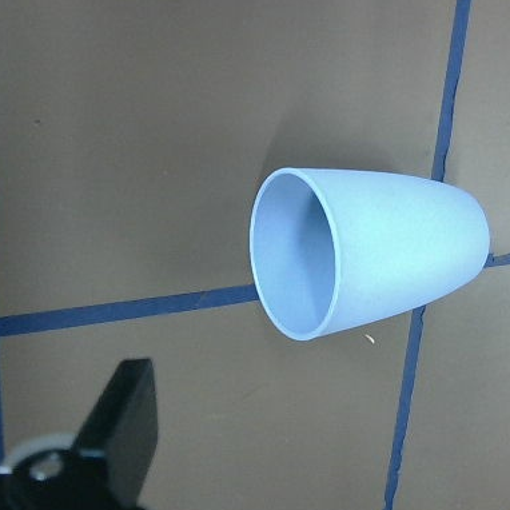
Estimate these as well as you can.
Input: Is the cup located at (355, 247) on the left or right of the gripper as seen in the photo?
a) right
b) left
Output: a
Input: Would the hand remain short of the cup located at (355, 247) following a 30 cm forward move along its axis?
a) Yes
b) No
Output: b
